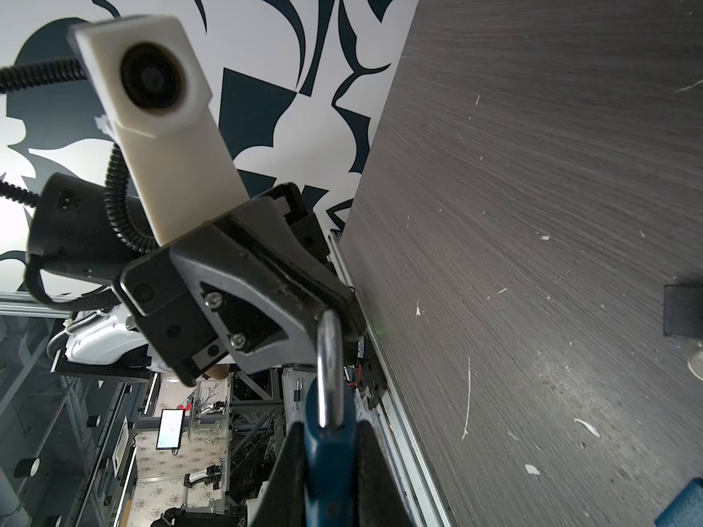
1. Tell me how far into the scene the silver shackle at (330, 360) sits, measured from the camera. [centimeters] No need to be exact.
Around 7 cm.
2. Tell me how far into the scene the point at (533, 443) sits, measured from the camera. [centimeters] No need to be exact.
Around 25 cm.
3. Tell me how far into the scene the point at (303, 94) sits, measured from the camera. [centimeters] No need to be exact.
Around 58 cm.
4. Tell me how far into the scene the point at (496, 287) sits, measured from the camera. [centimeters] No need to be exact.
Around 30 cm.
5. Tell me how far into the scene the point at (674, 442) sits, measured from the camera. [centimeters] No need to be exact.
Around 18 cm.
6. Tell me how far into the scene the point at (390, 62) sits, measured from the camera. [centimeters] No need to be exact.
Around 59 cm.
